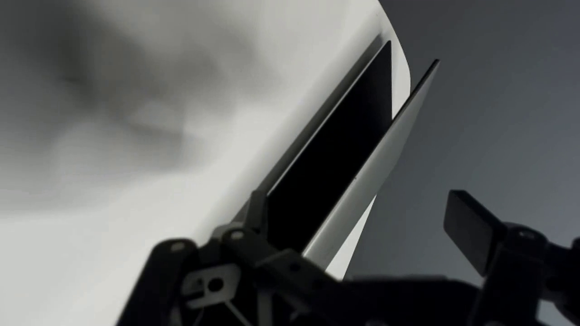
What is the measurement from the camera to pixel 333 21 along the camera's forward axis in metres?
0.23

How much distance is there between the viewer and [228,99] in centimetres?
18.0

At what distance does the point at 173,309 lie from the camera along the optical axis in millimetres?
83

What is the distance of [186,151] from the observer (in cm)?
17.3

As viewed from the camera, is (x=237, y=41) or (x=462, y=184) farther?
(x=462, y=184)

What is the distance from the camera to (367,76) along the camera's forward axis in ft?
0.93

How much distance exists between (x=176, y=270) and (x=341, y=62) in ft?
0.69

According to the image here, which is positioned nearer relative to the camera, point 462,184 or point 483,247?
point 483,247

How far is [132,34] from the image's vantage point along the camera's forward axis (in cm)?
12.5

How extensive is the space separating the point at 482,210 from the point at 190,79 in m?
0.14

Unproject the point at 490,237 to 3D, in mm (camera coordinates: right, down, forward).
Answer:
(75, 28, 126)

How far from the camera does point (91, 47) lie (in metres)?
0.12

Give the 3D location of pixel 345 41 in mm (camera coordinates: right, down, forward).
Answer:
(40, -92, 249)

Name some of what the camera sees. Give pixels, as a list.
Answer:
- lid (374,165)

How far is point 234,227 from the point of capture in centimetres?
12.0

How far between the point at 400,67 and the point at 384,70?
55mm

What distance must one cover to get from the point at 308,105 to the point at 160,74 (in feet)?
0.42
